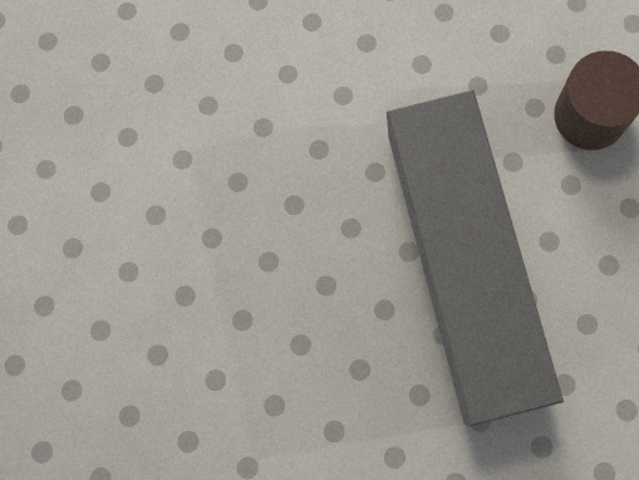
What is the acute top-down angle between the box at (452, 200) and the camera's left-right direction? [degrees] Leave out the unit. 77
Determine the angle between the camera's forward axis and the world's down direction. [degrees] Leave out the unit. 12
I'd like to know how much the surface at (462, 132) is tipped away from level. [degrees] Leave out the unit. 0
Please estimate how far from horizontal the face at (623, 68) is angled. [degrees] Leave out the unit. 0
